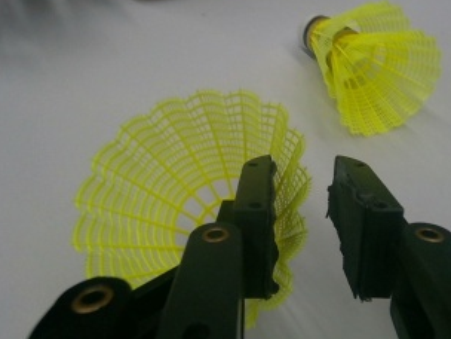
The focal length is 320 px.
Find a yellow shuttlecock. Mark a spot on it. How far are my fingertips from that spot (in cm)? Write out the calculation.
Where the fingertips would meet: at (300, 180), depth ≈ 11.2 cm
Yellow shuttlecock: at (377, 55), depth ≈ 20.5 cm
Forward = object depth − fingertip depth = 20.5 − 11.2 = 9.3 cm
Right of the fingertips ≈ 5.6 cm
Down from the fingertips ≈ -7.4 cm
Total distance = √(forward² + right² + down²) = √(9.3² + 5.6² + (-7.4)²) = 13.1 cm
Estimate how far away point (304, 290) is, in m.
0.142
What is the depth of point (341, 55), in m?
0.196
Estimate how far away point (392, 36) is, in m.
0.184
